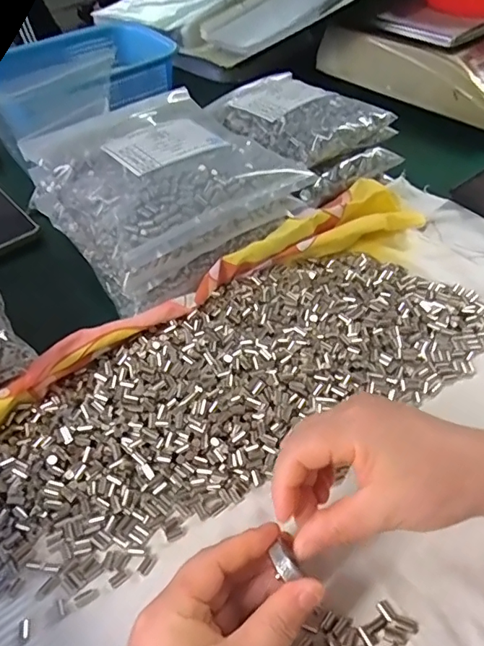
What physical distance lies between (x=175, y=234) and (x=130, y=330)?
85mm

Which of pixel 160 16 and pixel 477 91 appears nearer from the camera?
pixel 477 91

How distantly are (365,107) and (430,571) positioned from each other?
42.9 cm

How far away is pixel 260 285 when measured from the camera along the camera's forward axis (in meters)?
0.450

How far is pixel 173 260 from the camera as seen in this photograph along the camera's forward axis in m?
0.421

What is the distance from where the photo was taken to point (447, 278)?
46.5cm

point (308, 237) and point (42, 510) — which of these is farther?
point (308, 237)

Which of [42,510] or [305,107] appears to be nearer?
[42,510]

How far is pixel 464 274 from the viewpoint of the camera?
0.460 meters

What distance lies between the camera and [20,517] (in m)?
0.321

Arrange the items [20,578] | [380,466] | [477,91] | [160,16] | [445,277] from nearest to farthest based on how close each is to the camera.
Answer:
[380,466]
[20,578]
[445,277]
[477,91]
[160,16]

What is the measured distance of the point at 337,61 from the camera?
0.765 m

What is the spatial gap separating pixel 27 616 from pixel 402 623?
0.701ft

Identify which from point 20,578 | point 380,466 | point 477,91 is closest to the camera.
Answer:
point 380,466

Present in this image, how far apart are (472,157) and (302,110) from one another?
316mm

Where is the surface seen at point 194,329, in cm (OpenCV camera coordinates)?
(-4.0, 0.6, 41.7)

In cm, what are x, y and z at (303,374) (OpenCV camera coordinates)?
(4.7, 3.9, 37.4)

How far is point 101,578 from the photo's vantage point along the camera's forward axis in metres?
0.300

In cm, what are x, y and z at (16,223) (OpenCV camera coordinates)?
(-25.2, -11.1, 55.4)

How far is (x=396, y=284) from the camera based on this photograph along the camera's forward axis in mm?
454

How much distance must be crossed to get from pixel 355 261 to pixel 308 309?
0.305 ft

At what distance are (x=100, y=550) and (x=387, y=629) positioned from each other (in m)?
0.175

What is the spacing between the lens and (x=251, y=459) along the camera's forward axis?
34.3 cm
